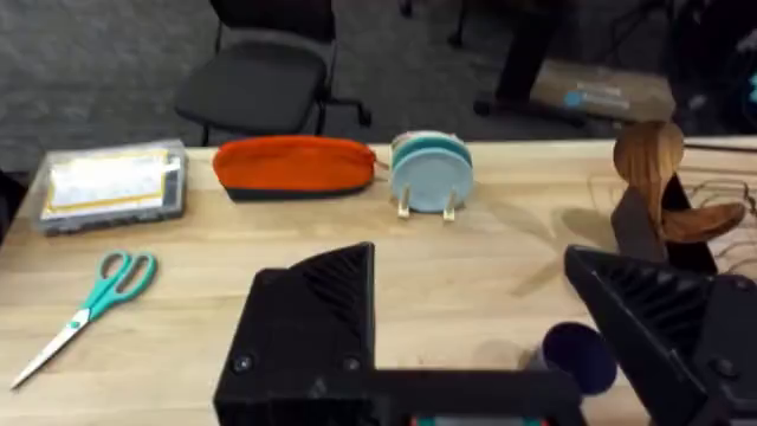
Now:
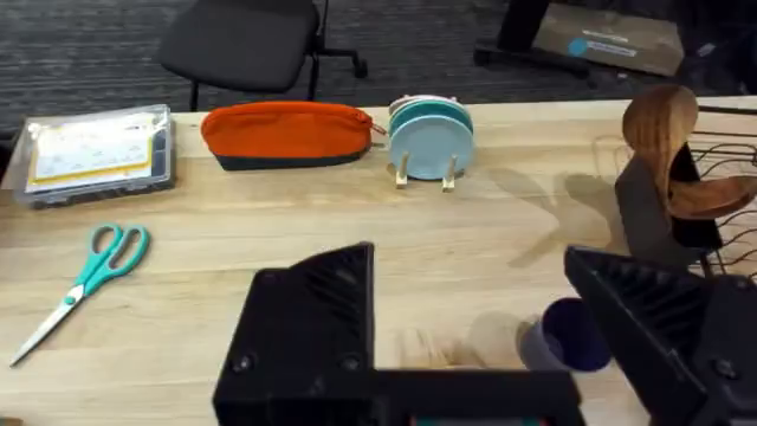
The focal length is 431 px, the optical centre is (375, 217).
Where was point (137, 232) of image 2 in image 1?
[146, 259]
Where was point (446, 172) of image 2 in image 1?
[447, 204]
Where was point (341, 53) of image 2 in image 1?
[347, 103]
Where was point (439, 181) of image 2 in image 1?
[440, 213]
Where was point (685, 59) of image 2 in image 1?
[677, 110]
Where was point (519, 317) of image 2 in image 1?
[520, 345]
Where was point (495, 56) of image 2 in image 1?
[494, 107]
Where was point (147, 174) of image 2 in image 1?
[158, 204]
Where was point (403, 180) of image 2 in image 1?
[405, 211]
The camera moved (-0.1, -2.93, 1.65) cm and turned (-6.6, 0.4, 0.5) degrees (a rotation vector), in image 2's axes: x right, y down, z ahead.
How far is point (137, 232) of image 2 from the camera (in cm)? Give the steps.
In image 1: (146, 259)
Lens distortion: small
Without the rotation = (146, 259) rotated by (6.6, -0.4, -0.5) degrees = (143, 211)
Shift in y = 211 − 232 = -21 px
Pixels from centre = 211 − 217 = -6 px
Depth = (focal length × move down − pixels from centre × move ahead) / shift = (431 × (-2.93) − (-6) × 1.65) / (-21) = (-1262.83 − (-9.9)) / (-21) = -1252.93 / (-21) = 59.7 cm
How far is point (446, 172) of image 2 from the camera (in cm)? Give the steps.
In image 1: (447, 204)
Lens distortion: small
Without the rotation = (447, 204) rotated by (6.6, -0.4, -0.5) degrees = (444, 153)
Shift in y = 153 − 172 = -19 px
Pixels from centre = 153 − 217 = -64 px
Depth = (focal length × move down − pixels from centre × move ahead) / shift = (431 × (-2.93) − (-64) × 1.65) / (-19) = (-1262.83 − (-105.6)) / (-19) = -1157.23 / (-19) = 60.9 cm
